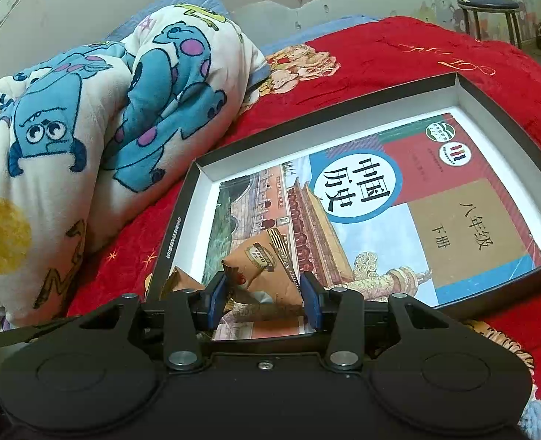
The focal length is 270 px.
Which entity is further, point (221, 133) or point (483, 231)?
point (221, 133)

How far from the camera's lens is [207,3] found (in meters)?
0.804

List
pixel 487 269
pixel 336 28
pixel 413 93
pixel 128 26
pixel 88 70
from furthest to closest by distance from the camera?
pixel 128 26
pixel 336 28
pixel 88 70
pixel 413 93
pixel 487 269

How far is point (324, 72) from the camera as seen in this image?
42.2 cm

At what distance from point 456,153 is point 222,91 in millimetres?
316

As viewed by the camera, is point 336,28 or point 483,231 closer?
point 483,231

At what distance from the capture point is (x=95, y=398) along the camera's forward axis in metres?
0.037

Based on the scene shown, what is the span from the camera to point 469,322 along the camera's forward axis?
11.8 cm

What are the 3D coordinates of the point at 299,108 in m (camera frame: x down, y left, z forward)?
(-0.161, -0.042, 0.373)

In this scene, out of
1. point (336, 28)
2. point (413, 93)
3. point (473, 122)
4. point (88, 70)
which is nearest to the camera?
point (473, 122)

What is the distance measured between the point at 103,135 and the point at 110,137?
0.080ft

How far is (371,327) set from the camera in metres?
0.088

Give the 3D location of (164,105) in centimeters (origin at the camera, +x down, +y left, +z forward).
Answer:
(-16.1, 15.0, 34.6)

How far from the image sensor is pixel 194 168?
314mm

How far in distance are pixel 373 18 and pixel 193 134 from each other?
2.271 feet

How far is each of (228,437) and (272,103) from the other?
45.0cm

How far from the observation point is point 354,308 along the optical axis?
0.083 m

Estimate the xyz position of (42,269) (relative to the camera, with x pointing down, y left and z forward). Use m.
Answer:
(0.062, 0.269, 0.237)

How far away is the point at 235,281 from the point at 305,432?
105mm

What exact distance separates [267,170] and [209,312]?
215 mm

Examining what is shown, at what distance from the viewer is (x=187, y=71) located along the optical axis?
33.2 centimetres

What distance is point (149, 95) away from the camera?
0.330 m

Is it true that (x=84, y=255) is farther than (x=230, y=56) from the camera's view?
No
